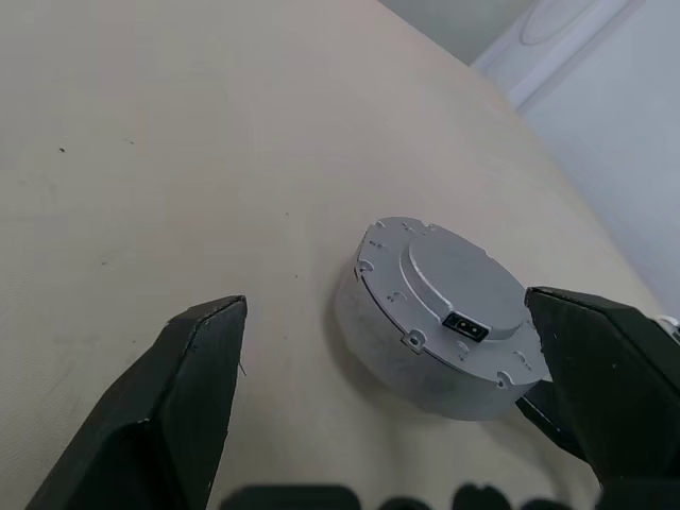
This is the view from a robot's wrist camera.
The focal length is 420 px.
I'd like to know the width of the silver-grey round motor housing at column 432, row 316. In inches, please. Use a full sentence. In reality, the silver-grey round motor housing at column 432, row 316 is 2.7 inches wide.
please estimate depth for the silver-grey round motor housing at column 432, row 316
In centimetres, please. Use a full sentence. From the viewpoint of this photo, the silver-grey round motor housing at column 432, row 316 is 13.3 centimetres away.
